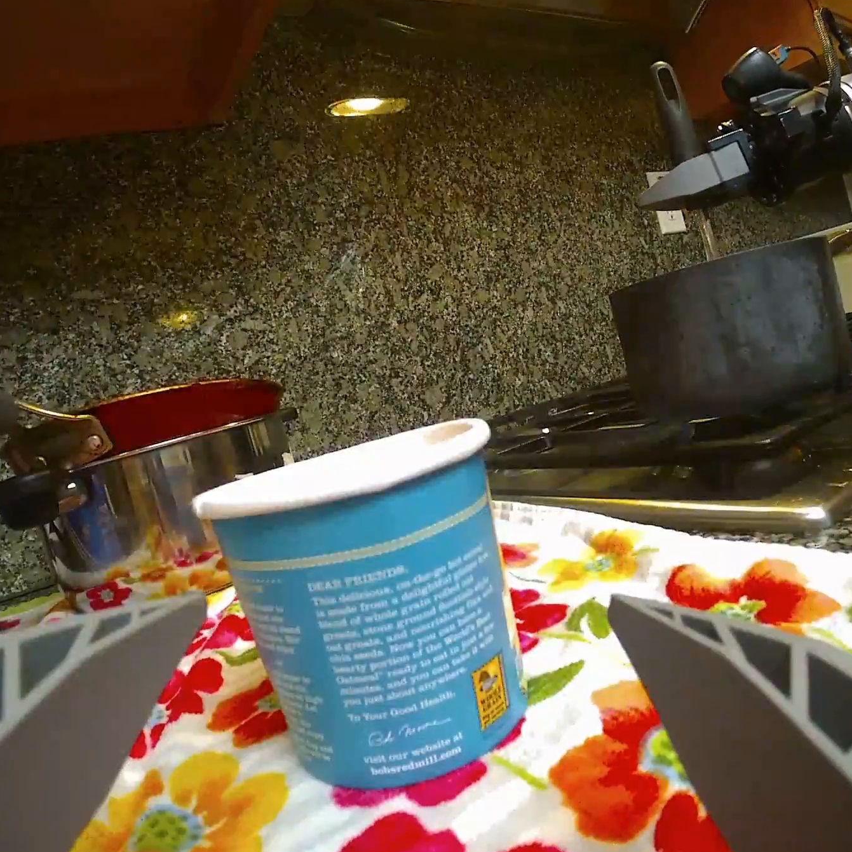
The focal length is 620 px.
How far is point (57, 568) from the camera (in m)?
0.402
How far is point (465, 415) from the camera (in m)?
0.836
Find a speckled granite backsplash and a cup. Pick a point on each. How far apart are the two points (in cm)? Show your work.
Speckled granite backsplash: pixel (419, 265), depth ~ 81.6 cm
Cup: pixel (363, 554), depth ~ 14.2 cm
Offset across the image ~ 25.7 cm
Depth offset = 81.6 - 14.2 = 67.4 cm
Distance = sqrt(offset across the image**2 + depth offset**2) = sqrt(25.7**2 + 67.4**2) = 72.1 cm
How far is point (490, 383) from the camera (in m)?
0.859
